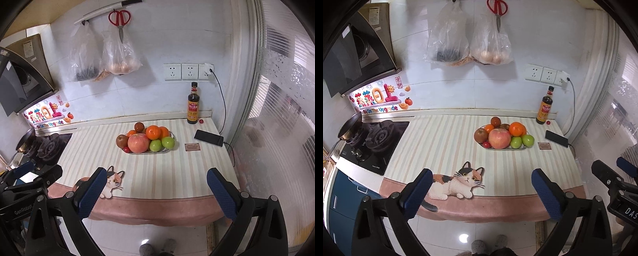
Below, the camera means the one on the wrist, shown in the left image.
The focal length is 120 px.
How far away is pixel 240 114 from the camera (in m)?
0.507

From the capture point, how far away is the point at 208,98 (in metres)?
0.658

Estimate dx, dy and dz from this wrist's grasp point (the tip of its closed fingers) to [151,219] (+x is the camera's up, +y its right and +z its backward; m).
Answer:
(-0.276, -0.018, -0.238)

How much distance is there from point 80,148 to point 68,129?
328 millimetres

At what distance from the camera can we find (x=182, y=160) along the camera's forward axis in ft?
1.746

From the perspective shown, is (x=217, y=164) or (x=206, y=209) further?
(x=217, y=164)

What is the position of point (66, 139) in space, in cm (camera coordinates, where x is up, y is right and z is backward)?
(-4.5, -67.1, -72.7)

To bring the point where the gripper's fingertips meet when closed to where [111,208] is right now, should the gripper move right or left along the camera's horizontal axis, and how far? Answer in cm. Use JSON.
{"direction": "left", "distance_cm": 17.9}

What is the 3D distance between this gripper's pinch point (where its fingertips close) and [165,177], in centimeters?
38.6

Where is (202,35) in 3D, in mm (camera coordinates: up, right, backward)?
(459, 216, -402)

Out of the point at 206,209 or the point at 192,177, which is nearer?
the point at 206,209

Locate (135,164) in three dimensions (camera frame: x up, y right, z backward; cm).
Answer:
(-14.3, -9.6, -54.3)

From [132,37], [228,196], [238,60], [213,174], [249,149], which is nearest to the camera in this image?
[228,196]

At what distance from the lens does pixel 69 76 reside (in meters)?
0.423

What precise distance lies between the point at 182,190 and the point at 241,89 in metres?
0.527

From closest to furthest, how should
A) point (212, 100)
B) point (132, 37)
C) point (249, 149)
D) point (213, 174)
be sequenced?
point (213, 174) < point (132, 37) < point (249, 149) < point (212, 100)

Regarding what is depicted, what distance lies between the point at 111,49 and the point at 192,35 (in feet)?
1.196

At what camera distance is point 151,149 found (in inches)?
21.29

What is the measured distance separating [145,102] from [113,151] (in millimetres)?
331

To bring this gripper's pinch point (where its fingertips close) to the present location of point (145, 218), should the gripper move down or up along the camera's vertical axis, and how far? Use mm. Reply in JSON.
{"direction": "down", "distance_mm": 276}

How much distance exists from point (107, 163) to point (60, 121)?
655mm

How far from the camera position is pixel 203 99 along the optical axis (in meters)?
0.665

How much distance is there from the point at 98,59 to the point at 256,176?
0.909 meters

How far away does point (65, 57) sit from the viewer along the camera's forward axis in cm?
43.8

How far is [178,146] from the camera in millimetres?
594

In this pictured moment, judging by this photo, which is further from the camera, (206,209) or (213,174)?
(206,209)

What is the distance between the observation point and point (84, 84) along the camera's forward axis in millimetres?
592
